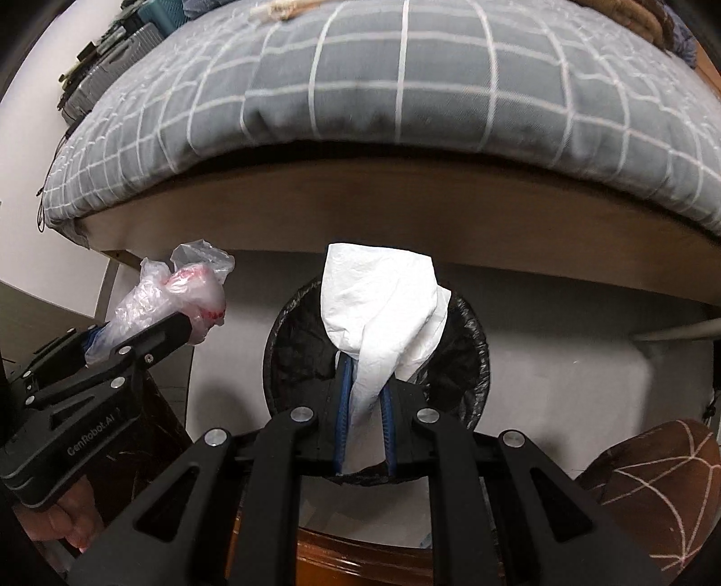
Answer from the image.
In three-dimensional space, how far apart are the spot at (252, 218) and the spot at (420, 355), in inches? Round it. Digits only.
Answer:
11
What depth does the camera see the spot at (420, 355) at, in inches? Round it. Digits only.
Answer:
5
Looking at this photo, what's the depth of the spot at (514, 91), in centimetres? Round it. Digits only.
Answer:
10
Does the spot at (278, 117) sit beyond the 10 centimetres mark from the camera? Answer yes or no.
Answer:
Yes
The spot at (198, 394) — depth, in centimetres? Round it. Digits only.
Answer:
61
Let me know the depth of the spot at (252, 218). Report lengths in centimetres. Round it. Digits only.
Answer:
30
